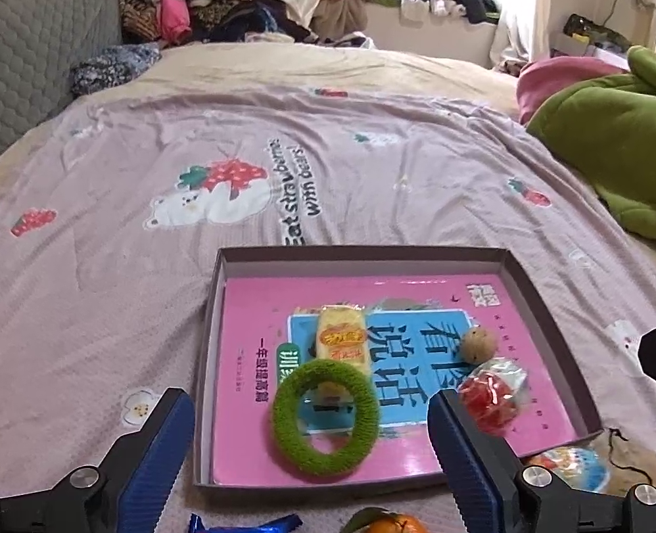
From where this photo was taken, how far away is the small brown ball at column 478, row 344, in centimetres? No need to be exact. 31 centimetres
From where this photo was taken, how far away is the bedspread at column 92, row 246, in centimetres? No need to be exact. 39 centimetres
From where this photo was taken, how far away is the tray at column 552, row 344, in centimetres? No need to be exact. 32 centimetres
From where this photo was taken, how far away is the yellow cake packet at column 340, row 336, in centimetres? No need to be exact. 31 centimetres
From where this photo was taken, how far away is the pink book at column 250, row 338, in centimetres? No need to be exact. 33 centimetres
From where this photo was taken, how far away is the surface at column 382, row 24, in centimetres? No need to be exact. 233 centimetres
